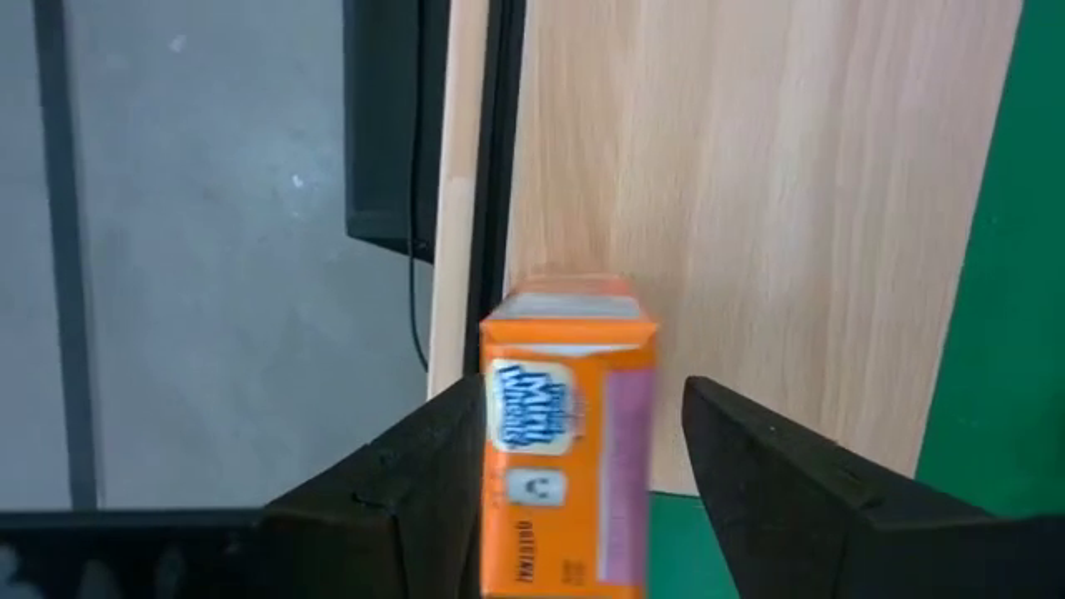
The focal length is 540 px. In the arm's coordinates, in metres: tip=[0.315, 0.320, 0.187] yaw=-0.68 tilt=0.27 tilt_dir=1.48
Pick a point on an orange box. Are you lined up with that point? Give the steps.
Orange box: at (568, 333)
Spot straight below the gripper: (590, 384)
Offset right in the picture: about -0.005 m
Offset up in the picture: about 0.011 m
Picture right, in the arm's axes = (cos(yaw), sin(yaw)) = (cos(-0.68), sin(-0.68)) = (0.778, -0.629)
Picture up, in the arm's axes = (-sin(yaw), cos(yaw)) = (0.629, 0.778)
Move = offset right * picture right + offset up * picture up = -0.005 * (0.778, -0.629) + 0.011 * (0.629, 0.778) = (0.003, 0.012) m
New position = tip + move = (0.315, 0.320) + (0.003, 0.012) = (0.318, 0.332) m
Distance to move = sqrt(0.003^2 + 0.012^2) = 0.012 m
Lined up (within 0.02 m)? 0.012 < 0.02, so yes
